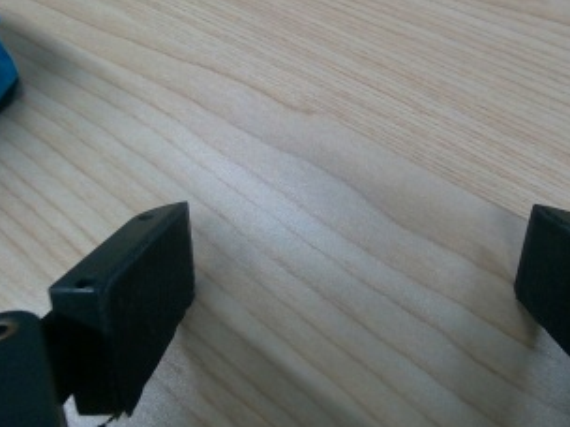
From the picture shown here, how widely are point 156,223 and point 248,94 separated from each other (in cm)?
6.7

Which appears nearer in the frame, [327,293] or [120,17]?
[327,293]

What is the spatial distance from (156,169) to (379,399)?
0.085 metres

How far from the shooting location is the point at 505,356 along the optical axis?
8.9 centimetres

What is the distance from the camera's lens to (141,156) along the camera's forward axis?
0.400 feet

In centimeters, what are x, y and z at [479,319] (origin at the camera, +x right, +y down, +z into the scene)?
(4.6, 2.5, 9.3)

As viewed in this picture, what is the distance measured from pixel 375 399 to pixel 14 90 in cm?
14.4

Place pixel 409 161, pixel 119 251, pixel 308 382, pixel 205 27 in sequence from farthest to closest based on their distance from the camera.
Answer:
pixel 205 27 → pixel 409 161 → pixel 308 382 → pixel 119 251

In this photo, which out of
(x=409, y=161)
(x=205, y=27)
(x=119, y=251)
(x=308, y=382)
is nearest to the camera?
(x=119, y=251)

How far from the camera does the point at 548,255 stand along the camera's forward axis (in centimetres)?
7.6

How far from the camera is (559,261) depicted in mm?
73

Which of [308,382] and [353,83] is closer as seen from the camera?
[308,382]

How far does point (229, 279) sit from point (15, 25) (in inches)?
5.10

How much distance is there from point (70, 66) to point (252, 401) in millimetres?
123

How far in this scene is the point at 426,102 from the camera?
12.4 centimetres

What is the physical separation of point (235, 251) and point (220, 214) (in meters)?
0.012

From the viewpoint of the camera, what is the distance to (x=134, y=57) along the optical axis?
142mm

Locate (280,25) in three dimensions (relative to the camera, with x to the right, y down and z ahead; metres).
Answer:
(-0.001, -0.067, 0.144)

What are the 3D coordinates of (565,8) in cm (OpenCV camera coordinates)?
(10.2, -7.5, 13.9)

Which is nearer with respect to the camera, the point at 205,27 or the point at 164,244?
the point at 164,244

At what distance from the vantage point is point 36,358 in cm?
5.2

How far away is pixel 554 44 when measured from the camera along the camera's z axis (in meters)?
0.132

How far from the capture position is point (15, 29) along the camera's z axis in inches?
5.99
